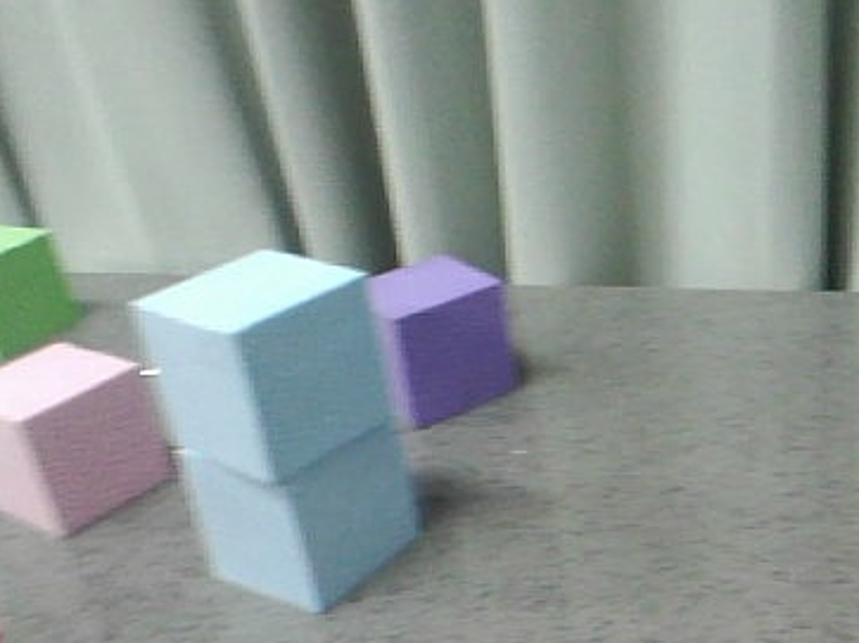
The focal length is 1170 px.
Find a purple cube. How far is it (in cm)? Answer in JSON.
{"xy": [442, 316], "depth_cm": 55.8}
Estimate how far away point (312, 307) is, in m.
0.412
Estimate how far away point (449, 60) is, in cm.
70.7
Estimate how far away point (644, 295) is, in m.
0.685
